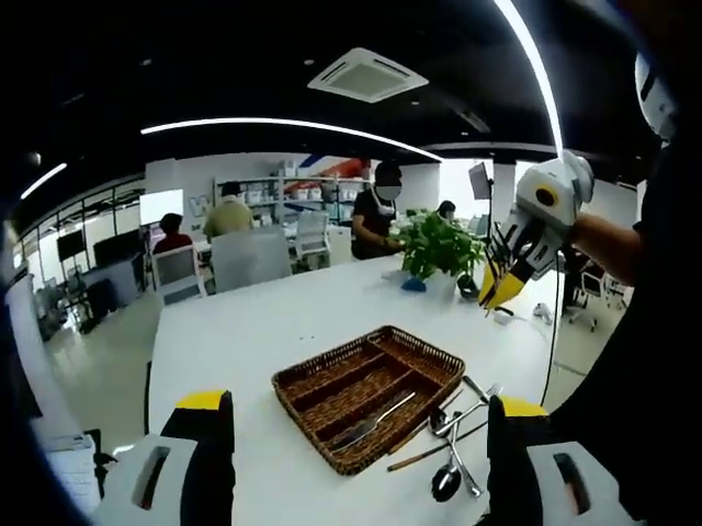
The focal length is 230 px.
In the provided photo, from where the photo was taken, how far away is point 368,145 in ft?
15.816

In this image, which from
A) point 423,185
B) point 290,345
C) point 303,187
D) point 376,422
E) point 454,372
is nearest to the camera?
point 376,422

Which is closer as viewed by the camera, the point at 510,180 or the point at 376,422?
the point at 376,422

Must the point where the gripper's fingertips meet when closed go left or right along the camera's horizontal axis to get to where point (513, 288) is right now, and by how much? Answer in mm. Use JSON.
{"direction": "right", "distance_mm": 163}

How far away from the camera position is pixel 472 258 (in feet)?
2.700

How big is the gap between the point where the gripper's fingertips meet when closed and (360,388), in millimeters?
360

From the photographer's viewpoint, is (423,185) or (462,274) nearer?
(462,274)

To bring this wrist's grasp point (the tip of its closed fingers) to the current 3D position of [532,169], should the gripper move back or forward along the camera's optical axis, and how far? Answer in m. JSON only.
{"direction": "forward", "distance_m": 0.047}

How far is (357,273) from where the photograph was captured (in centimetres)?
109.1

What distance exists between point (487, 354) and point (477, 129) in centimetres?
456.4

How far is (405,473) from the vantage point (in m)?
0.272

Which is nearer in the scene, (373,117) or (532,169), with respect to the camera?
(532,169)

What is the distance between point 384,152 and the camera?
201.09 inches

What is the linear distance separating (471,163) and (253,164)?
4487 millimetres

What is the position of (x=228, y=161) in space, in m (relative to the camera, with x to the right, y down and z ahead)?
(-2.609, -2.338, 3.513)

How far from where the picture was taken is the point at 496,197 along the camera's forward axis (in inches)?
158.07

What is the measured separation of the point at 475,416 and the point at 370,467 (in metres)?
0.232

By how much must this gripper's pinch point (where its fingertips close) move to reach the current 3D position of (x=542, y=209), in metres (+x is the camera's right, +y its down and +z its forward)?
(0.186, -0.125, 0.053)

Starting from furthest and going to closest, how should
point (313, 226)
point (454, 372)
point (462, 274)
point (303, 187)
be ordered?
1. point (303, 187)
2. point (313, 226)
3. point (462, 274)
4. point (454, 372)

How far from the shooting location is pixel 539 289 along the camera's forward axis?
98.2 cm

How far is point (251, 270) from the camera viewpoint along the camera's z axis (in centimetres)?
117.8

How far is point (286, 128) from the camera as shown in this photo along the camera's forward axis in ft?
12.214

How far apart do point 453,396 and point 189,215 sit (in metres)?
4.694

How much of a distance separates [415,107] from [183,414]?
4.188m

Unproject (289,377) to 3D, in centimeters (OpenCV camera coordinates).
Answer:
(-15.2, 19.6, 43.1)

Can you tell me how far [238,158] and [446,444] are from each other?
4976 mm

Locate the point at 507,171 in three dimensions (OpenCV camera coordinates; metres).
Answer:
(2.939, -2.254, 3.675)
